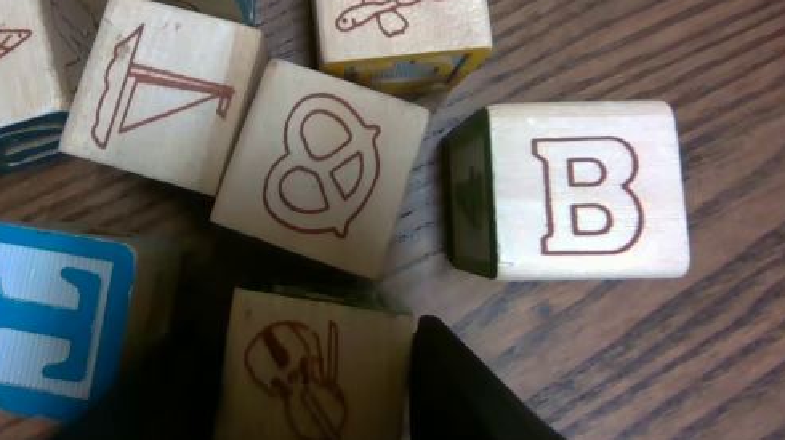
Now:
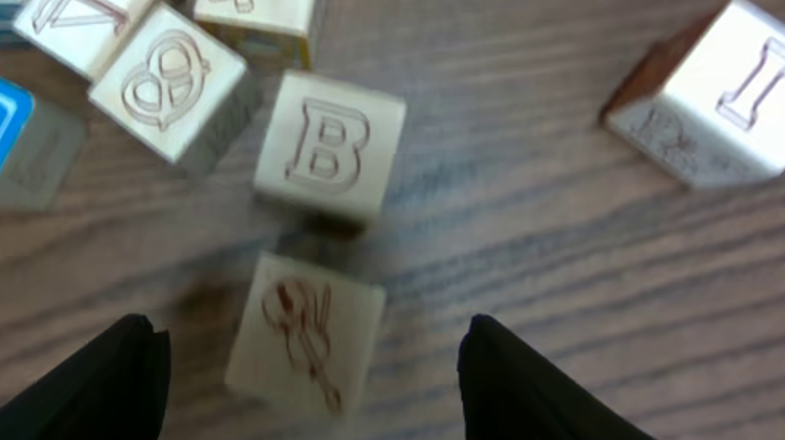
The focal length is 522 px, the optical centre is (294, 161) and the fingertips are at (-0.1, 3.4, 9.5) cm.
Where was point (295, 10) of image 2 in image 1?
[469, 12]
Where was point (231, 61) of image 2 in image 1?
[408, 112]
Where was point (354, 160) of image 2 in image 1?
[631, 202]
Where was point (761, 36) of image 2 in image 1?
out of view
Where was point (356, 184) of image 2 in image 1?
[644, 232]
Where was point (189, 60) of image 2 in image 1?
[345, 125]
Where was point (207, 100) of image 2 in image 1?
[395, 174]
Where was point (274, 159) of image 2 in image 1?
[520, 231]
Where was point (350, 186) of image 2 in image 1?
[636, 237]
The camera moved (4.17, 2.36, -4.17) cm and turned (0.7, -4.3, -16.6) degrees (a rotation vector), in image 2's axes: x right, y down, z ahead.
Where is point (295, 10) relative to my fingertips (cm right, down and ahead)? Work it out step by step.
Same point in image 1: (469, 12)
Lens distortion: small
Without the rotation = (469, 12) rotated by (-0.7, 4.3, 16.6) degrees = (549, 78)
Disparity in x = 549 - 295 = 254 px
Pixels from centre = 549 - 294 = 255 px
Depth = (focal length * move right - pixels from centre * move ahead) / disparity = (522 * 4.17 - 255 * (-4.17)) / 254 = (2176.74 - (-1063.35)) / 254 = 3240.09 / 254 = 12.8 cm
Right of the camera = (x - centre x) * depth / focal length = (295 - 294) * 12.8 / 522 = 0.0 cm
Down from the camera = (y - centre y) * depth / focal length = (10 - 161) * 12.8 / 522 = -3.7 cm
Offset = (right, down, depth) - fingertips = (0.0, -3.7, 12.8) - (-0.1, 3.4, 9.5) = (0.1, -7.1, 3.3) cm
If I closed now, would that point be between the fingertips? no
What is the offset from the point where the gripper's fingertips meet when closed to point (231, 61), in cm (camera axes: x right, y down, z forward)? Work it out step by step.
Same point in image 1: (408, 112)
Lens distortion: small
Without the rotation = (408, 112) rotated by (-0.7, 4.3, 16.6) degrees = (458, 158)
Disparity in x = 458 - 231 = 227 px
Pixels from centre = 458 - 294 = 164 px
Depth = (focal length * move right - pixels from centre * move ahead) / disparity = (522 * 4.17 - 164 * (-4.17)) / 227 = (2176.74 - (-683.88)) / 227 = 2860.62 / 227 = 12.6 cm
Right of the camera = (x - centre x) * depth / focal length = (231 - 294) * 12.6 / 522 = -1.5 cm
Down from the camera = (y - centre y) * depth / focal length = (61 - 161) * 12.6 / 522 = -2.4 cm
Offset = (right, down, depth) - fingertips = (-1.5, -2.4, 12.6) - (-0.1, 3.4, 9.5) = (-1.4, -5.8, 3.1) cm
If I closed now, would that point be between the fingertips? no
